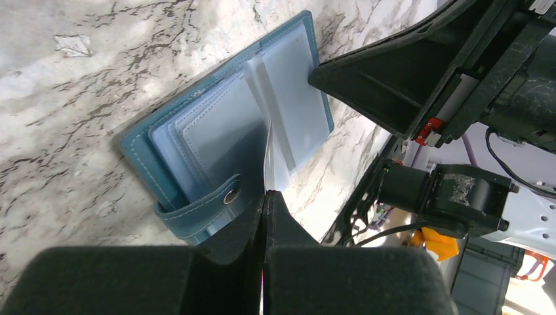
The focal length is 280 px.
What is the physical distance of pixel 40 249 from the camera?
4.40 inches

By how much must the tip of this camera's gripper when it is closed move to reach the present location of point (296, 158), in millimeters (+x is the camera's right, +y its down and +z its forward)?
(19, -21, 76)

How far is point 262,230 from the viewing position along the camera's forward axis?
0.321 ft

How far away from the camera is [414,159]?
1.765 ft

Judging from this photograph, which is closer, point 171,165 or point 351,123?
point 171,165

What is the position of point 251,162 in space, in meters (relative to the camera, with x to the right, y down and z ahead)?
(-0.018, 0.001, 0.179)

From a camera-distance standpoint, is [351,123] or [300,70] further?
[351,123]

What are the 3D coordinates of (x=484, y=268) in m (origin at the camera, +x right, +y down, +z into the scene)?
(1.477, 0.778, 2.033)

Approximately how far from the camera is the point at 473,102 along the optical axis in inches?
6.10

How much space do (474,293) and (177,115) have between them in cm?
249.2

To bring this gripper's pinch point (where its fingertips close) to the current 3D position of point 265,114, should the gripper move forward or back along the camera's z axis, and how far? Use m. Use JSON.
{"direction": "forward", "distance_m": 0.037}

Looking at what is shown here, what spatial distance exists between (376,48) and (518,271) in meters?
2.63

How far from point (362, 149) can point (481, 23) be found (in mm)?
220

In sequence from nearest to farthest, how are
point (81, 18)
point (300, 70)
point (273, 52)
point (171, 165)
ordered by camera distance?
point (81, 18)
point (171, 165)
point (273, 52)
point (300, 70)

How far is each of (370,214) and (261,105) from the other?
287 mm

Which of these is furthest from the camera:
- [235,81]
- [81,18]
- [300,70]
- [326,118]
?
[326,118]

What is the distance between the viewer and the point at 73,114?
10.9cm

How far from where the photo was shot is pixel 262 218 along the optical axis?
0.10 metres

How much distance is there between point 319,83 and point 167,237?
145 mm

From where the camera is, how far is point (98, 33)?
0.357 feet

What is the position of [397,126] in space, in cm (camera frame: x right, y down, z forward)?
(7.9, -2.4, 19.1)

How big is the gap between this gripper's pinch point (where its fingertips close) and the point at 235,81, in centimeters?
6.7

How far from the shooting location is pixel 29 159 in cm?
10.2

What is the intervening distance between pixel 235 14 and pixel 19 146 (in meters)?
0.12

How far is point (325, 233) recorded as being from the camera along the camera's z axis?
1.089 feet

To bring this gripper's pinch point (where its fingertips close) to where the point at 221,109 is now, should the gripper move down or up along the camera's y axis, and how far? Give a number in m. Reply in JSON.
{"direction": "up", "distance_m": 0.047}

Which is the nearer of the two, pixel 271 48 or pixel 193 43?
pixel 193 43
